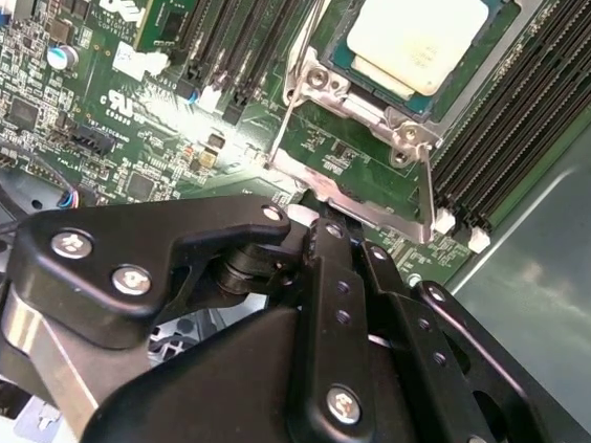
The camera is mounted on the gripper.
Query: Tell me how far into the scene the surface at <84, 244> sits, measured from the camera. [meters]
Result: 0.071 m.
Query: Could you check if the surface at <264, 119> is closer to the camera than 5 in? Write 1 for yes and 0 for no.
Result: 0
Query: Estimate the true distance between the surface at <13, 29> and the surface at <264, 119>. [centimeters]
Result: 10.9 cm.
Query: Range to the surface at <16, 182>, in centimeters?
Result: 21.7 cm.
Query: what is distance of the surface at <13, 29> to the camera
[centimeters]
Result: 17.1 cm.
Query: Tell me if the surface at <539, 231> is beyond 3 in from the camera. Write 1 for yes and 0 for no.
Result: 1
